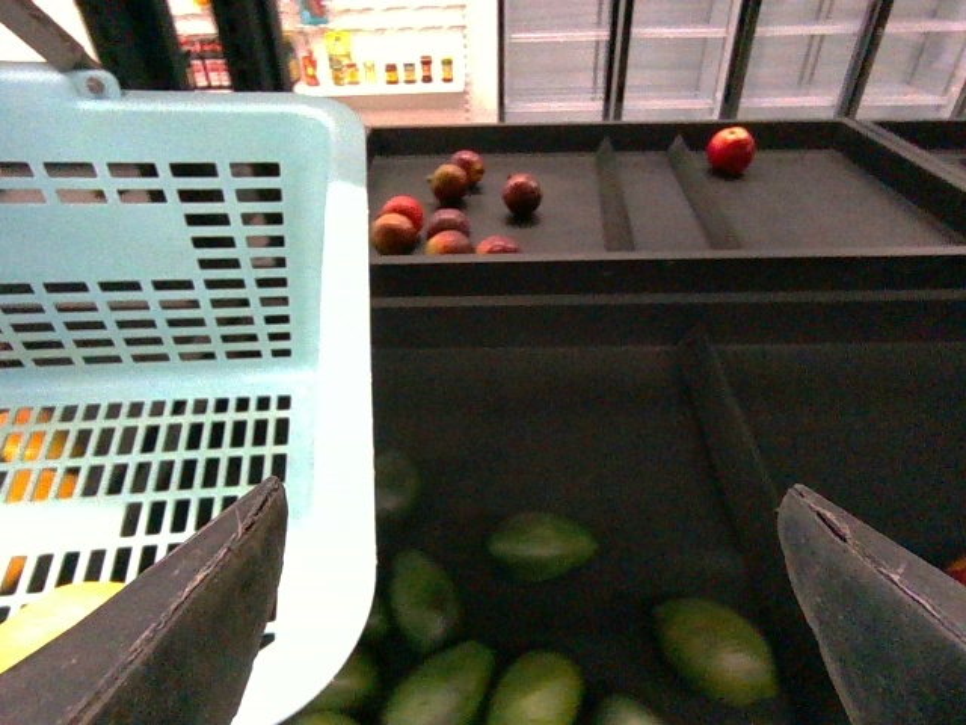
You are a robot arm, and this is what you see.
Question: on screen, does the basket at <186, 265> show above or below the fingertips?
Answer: above

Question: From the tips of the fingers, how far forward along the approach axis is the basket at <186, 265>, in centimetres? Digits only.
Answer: 26.4

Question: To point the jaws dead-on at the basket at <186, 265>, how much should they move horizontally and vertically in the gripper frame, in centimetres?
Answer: left by 18.6, then down by 5.5

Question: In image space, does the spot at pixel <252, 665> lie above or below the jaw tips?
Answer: below

